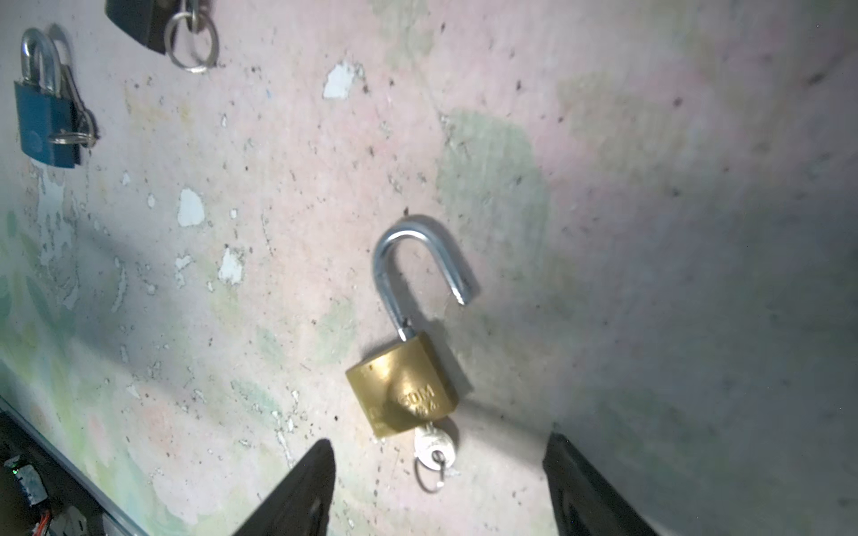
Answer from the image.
Is the gap between the gripper fingertips and the brass padlock seen at x=404, y=394 at most 40 mm, measured in a straight line? Return a boolean.
true
How should the key seen at x=431, y=446 be displaced, using the camera's left/right, up/down and forward/back directions, so that it sits where the brass padlock seen at x=404, y=394 is? (Unit: mm) Use signs: + is right and up and forward.
(-9, 22, -10)
